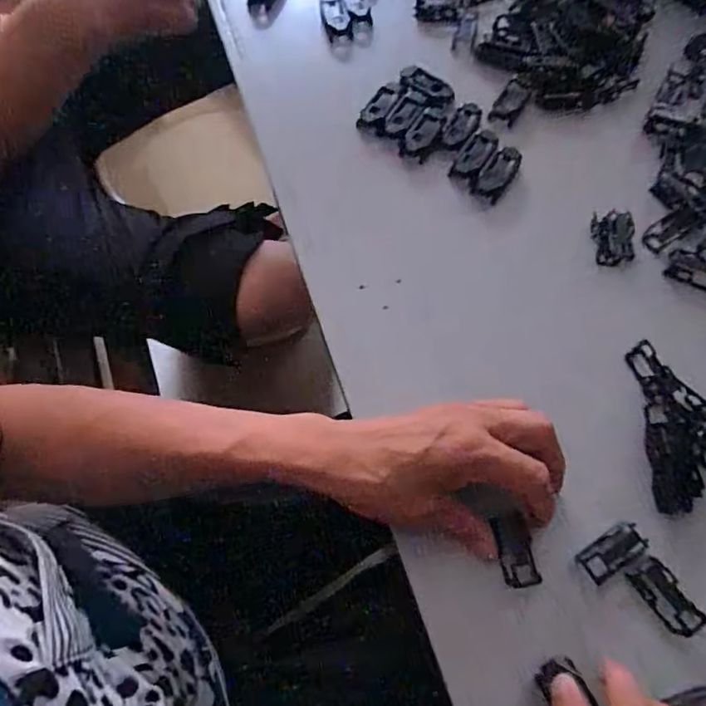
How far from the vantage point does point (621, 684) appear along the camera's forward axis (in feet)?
0.838

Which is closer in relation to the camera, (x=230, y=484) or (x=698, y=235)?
(x=230, y=484)

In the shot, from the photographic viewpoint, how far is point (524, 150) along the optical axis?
0.438m

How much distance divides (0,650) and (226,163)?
0.861m

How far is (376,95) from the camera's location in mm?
463

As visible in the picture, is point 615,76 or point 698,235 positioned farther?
point 615,76

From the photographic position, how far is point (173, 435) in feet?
1.037

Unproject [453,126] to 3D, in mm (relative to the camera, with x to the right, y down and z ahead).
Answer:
(81, -183, 443)

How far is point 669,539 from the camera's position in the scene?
33.9cm

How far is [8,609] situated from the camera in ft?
0.640

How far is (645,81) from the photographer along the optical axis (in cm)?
47.6

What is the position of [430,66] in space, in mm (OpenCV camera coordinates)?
(67, -247, 473)

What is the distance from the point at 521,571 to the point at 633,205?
0.287 metres

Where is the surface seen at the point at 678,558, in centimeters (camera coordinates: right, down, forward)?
(19.9, 12.6, 33.5)

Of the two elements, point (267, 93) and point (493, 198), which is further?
point (267, 93)

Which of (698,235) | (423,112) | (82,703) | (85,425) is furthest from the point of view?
(423,112)

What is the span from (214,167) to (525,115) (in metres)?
0.619

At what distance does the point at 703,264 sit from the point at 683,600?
23.2 cm

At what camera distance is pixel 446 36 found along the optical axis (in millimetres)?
498

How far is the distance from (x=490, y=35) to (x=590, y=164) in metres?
0.162

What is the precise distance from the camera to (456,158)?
0.434m

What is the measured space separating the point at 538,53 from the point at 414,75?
113 millimetres

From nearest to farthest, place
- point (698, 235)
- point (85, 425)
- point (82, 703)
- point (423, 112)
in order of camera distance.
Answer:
point (82, 703) → point (85, 425) → point (698, 235) → point (423, 112)
